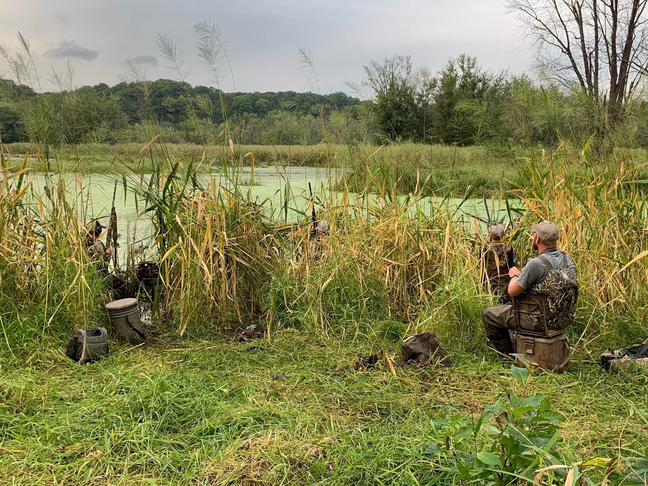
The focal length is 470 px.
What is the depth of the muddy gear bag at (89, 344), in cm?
338.7
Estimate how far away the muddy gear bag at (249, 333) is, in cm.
389.8
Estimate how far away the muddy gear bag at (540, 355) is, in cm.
316.0
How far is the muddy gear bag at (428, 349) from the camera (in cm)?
328.7
